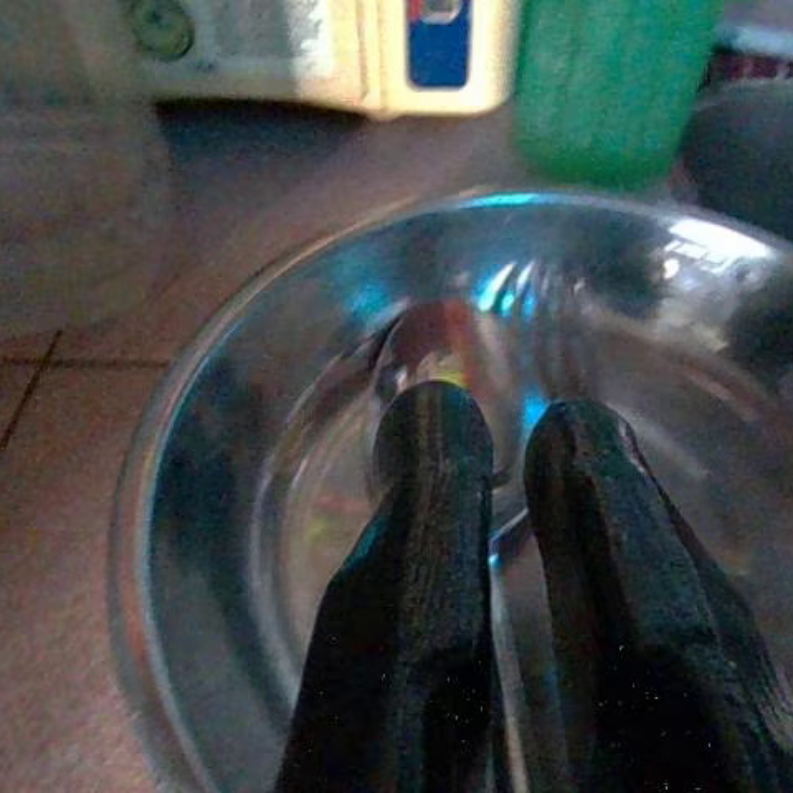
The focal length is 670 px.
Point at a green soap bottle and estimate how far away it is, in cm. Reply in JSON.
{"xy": [612, 70], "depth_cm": 20.2}
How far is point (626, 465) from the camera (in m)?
0.081
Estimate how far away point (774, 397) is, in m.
0.167
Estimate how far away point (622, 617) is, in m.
0.062
